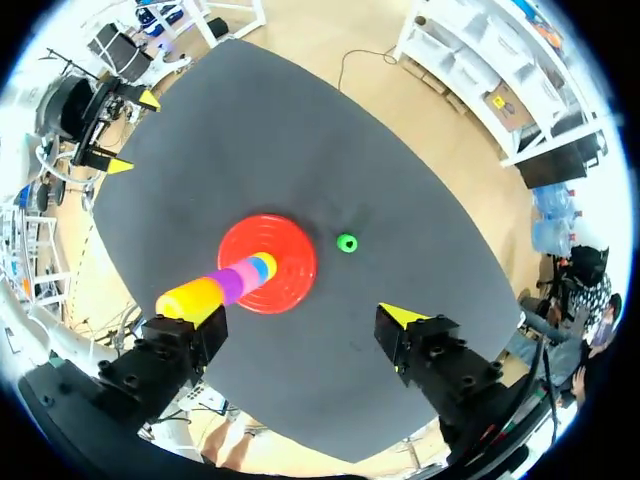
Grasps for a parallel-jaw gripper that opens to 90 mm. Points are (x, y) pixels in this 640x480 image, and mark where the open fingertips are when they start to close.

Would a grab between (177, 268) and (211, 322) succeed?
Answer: Yes

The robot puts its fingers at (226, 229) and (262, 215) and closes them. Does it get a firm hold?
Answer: No

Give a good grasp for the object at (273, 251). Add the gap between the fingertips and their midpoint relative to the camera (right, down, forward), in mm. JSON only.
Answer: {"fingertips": [[174, 267], [216, 320]], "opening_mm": 55, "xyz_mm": [-90, 48, 146]}

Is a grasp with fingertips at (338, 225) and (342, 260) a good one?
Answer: Yes

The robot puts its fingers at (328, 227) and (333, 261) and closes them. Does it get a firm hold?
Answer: No

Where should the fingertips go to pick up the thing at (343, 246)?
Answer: [[333, 242], [359, 242]]

